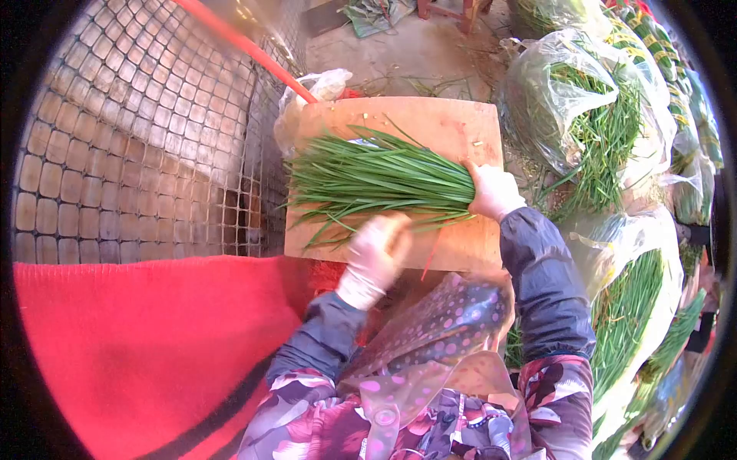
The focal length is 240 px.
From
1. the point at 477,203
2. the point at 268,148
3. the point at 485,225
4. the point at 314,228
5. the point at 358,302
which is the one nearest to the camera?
the point at 358,302

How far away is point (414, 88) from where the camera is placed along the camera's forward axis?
0.732 meters

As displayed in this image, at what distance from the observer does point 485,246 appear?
41.5 centimetres

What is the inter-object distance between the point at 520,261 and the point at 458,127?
31.1 centimetres

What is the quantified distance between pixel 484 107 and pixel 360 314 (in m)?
0.479

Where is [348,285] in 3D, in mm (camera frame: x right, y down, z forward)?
(-32, 79, 319)

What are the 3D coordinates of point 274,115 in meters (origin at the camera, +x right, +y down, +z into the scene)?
(-0.276, -0.324, 0.578)

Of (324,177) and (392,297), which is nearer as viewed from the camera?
(324,177)

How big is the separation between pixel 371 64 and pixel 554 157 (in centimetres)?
73.0

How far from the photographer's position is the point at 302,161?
475 millimetres

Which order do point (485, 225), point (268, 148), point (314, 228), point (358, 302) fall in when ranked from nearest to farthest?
point (358, 302) → point (485, 225) → point (314, 228) → point (268, 148)

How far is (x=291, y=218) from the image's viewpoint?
0.484 metres

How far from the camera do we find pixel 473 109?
0.429m

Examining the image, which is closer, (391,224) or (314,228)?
(391,224)

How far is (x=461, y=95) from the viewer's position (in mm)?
693

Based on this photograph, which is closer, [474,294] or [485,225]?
[474,294]

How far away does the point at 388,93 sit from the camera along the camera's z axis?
2.458ft

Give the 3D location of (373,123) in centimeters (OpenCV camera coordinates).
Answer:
(0.4, -22.2, 46.2)

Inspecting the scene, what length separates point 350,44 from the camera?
777 millimetres

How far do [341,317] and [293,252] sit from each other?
9.15 inches

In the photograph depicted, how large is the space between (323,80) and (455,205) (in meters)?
0.504

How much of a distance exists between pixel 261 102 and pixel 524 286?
0.706 meters

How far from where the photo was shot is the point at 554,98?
1.008 feet
